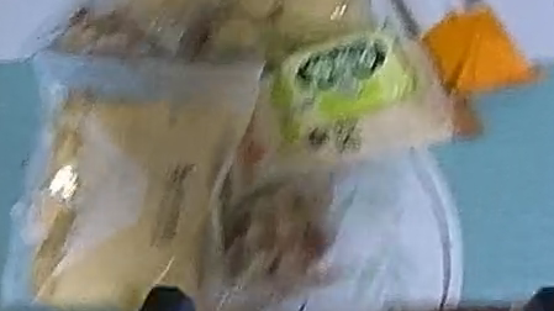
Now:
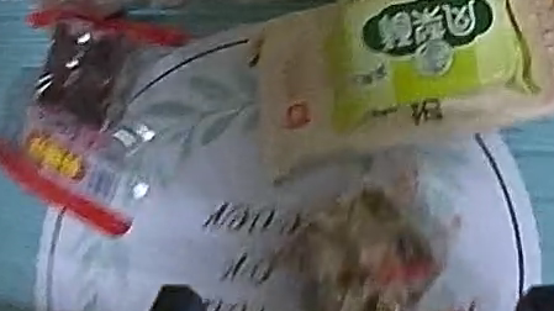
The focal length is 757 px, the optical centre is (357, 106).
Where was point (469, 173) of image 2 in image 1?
[403, 182]
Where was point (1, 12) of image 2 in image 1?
[31, 71]
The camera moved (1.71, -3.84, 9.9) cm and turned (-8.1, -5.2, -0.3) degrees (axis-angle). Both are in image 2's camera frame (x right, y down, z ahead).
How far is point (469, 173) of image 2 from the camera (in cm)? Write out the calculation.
Same point in image 1: (403, 182)
Lens distortion: small
With the camera's turn undone = (403, 182) rotated by (8.1, 5.2, 0.3) degrees = (472, 75)
Disparity in y = 75 - 173 = -98 px
Pixels from centre = 75 - 106 = -31 px
Depth = (focal length * move down - pixels from centre * move ahead) / disparity = (757 * (-3.84) - (-31) * 9.9) / (-98) = (-2906.88 - (-306.9)) / (-98) = -2599.98 / (-98) = 26.5 cm
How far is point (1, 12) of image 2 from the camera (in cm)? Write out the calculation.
Same point in image 1: (31, 71)
Lens distortion: too large to triangulate
Depth by eye ~ 34.5 cm
